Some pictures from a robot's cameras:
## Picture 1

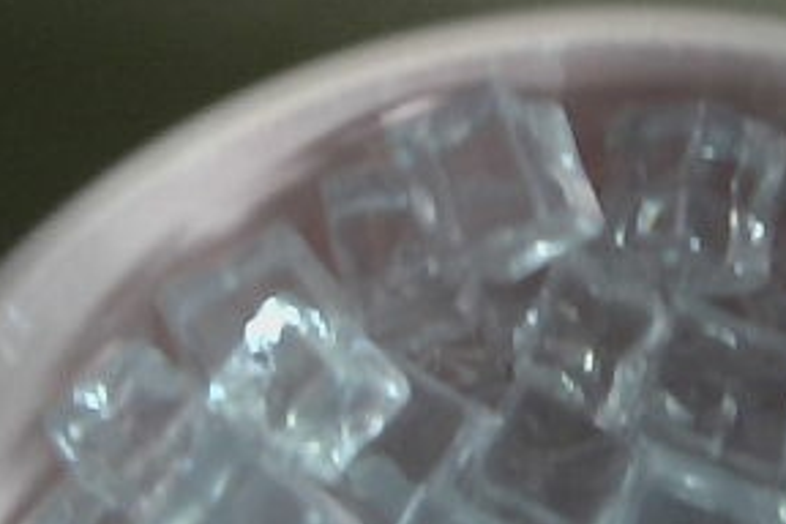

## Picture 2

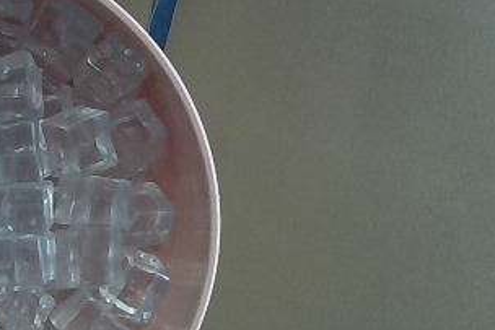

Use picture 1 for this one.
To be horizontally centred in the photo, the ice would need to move left.
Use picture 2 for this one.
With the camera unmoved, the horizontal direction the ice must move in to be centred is right.
